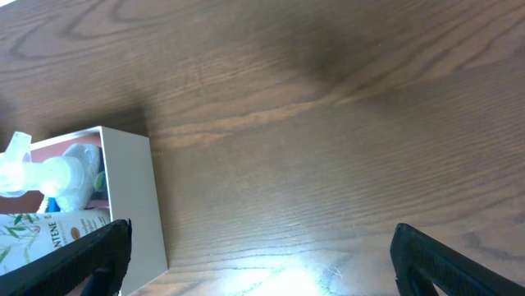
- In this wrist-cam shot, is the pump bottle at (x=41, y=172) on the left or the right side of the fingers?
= left
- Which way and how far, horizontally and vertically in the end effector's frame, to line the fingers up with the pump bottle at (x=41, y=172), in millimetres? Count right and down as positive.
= -200, 49
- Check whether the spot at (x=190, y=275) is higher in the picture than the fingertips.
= no
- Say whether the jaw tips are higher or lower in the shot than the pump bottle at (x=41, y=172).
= lower
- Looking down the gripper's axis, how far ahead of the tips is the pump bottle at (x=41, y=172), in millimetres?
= 135
